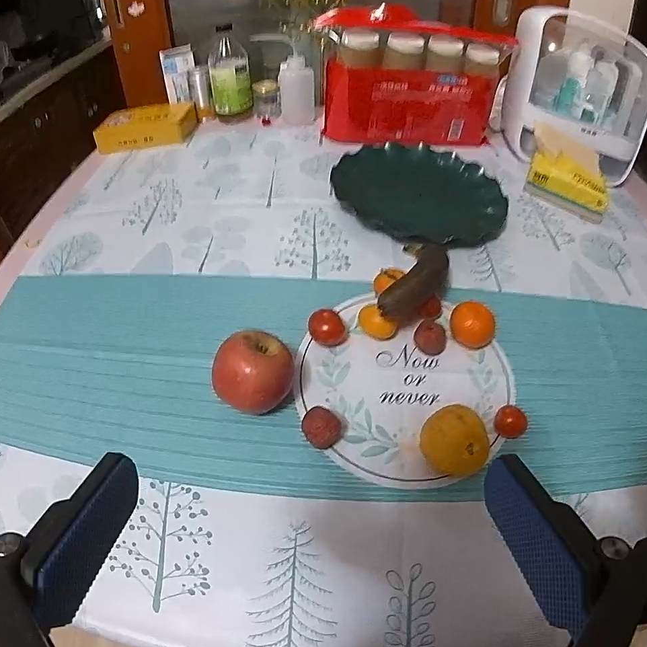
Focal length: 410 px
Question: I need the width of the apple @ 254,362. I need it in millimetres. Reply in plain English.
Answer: The real-world width of the apple @ 254,362 is close to 65 millimeters.

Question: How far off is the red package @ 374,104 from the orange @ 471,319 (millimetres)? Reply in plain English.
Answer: A straight line from the orange @ 471,319 to the red package @ 374,104 would be 401 millimeters long.

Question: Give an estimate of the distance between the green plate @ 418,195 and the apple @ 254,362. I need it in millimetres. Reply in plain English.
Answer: The direct distance between the green plate @ 418,195 and the apple @ 254,362 works out to 358 millimeters.

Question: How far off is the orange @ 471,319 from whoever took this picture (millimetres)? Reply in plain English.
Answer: The camera sees the orange @ 471,319 at a depth of 358 millimeters.

